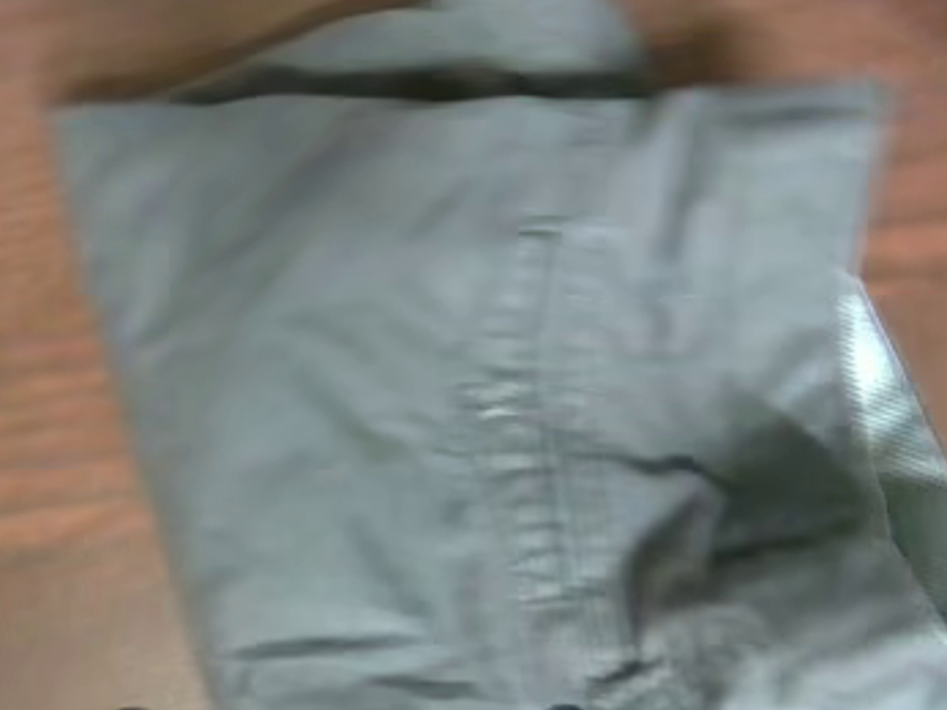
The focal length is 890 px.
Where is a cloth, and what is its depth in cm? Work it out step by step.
Location: (547, 468)
Endpoints: (159, 518), (882, 337)
Apparent size = sqrt((882 - 159)^2 + (518 - 337)^2) = 745 px
Real size ≈ 28.4 cm
Depth = focal length * real size / apparent size = 890 * 28.4 / 745 = 33.9 cm
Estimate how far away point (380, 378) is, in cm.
32.9
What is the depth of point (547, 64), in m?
0.339
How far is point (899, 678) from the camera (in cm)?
33.1
